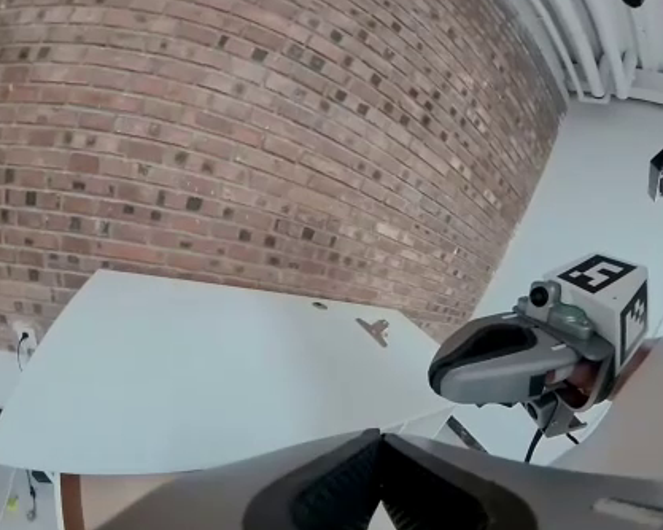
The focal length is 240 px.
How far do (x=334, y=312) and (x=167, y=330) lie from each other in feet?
1.824

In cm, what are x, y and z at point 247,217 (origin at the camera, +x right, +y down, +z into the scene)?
(-27.1, -15.7, 78.7)

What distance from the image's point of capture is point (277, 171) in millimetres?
775

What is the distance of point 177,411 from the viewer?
1.022ft

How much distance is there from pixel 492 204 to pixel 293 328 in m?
1.276

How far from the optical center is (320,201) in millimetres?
862

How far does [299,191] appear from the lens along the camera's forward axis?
824 millimetres

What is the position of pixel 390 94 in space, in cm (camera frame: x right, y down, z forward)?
(18.7, -63.3, 80.6)

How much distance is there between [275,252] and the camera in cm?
86.2

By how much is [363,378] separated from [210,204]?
67.3 centimetres

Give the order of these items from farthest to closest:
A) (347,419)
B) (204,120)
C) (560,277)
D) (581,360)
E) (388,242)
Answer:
(388,242) → (204,120) → (347,419) → (560,277) → (581,360)

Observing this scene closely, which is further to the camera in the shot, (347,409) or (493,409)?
(493,409)

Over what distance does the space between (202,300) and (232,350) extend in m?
0.240

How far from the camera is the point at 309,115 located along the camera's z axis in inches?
29.46

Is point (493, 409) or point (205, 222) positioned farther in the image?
point (493, 409)

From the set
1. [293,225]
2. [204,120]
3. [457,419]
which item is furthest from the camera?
[457,419]

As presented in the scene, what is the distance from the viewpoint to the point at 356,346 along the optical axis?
698 millimetres

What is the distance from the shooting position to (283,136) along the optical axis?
74.6 centimetres

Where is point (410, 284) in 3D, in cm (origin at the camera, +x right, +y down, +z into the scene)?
(40.0, 8.9, 117.0)

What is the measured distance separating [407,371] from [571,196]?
5.228 ft

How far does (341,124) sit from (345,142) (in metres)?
0.061

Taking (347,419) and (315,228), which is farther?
(315,228)

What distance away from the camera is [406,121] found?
866 mm
